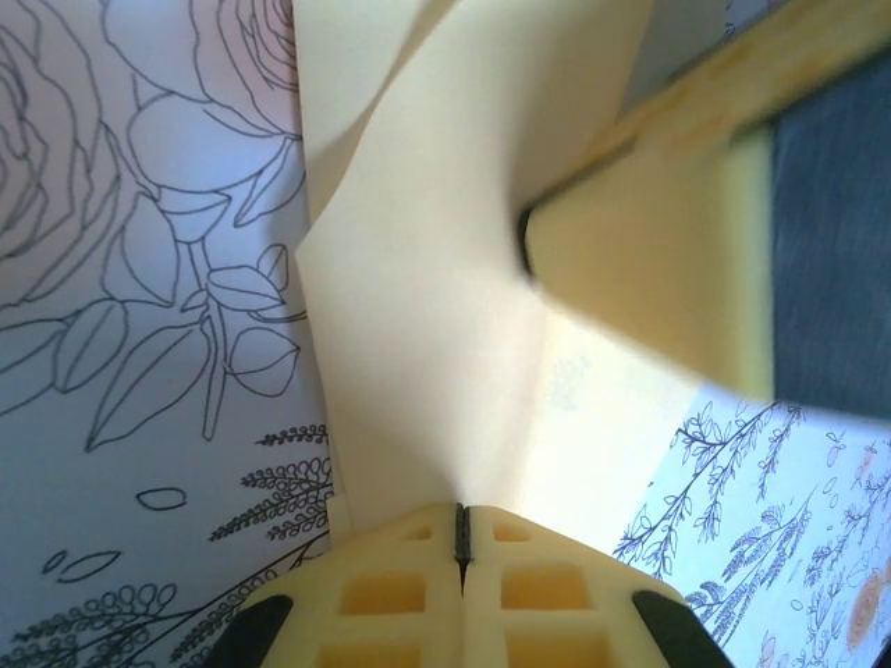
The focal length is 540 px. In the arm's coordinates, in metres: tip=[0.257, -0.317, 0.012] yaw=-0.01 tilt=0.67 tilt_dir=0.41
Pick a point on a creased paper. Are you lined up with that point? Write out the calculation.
Creased paper: pixel (418, 292)
Spot straight below the gripper: (454, 528)
Gap right in the image: about -0.007 m
Gap up in the image: about 0.042 m
Image right, in the arm's axes = (cos(yaw), sin(yaw)) = (cos(-0.01), sin(-0.01)) = (1.000, -0.010)
Image up, in the arm's axes = (-sin(yaw), cos(yaw)) = (0.010, 1.000)
Move = gap right * image right + gap up * image up = -0.007 * (1.000, -0.010) + 0.042 * (0.010, 1.000) = (-0.007, 0.042) m
Target = tip + move = (0.257, -0.317) + (-0.007, 0.042) = (0.250, -0.275) m
Length of the move = sqrt((-0.007)^2 + 0.042^2) = 0.043 m
Lined up (within 0.02 m)? 0.043 >= 0.02, so no
